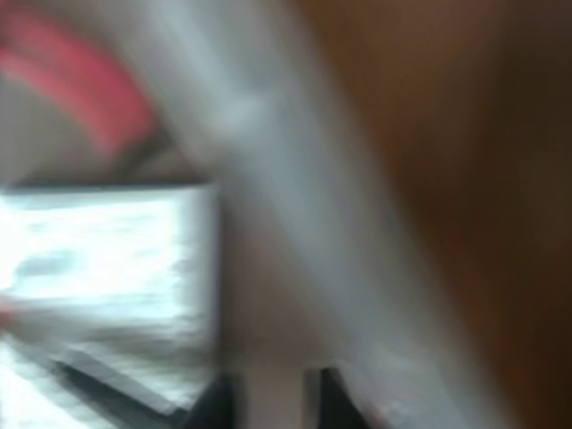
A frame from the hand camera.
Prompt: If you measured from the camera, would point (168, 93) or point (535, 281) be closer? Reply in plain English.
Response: Point (168, 93), I think.

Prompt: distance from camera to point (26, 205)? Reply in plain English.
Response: Point (26, 205) sits about 19.8 centimetres away.

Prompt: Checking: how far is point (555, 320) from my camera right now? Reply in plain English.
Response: Maybe 27.7 centimetres.

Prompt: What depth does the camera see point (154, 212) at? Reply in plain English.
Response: The camera is 20.5 centimetres from point (154, 212).

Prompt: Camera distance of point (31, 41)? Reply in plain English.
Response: Looks like 21.6 centimetres.

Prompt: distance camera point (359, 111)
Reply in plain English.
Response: About 24.7 centimetres from the camera.

